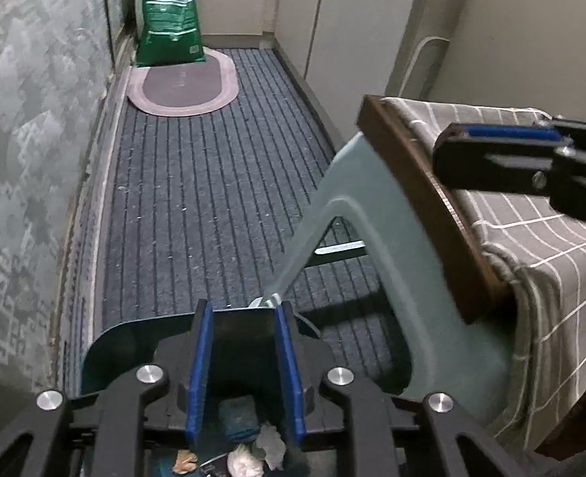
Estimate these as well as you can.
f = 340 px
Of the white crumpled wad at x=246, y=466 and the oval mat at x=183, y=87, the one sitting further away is the oval mat.
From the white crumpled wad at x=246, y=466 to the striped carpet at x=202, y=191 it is 58.3 cm.
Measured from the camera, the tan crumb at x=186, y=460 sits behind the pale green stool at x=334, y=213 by 10.0 cm.
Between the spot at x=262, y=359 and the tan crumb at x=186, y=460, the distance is 21.5 cm.
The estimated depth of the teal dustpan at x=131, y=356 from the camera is 29.5 cm.
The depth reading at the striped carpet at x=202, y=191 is 75.5 cm.
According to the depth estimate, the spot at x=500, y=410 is 14.7 cm from the camera.
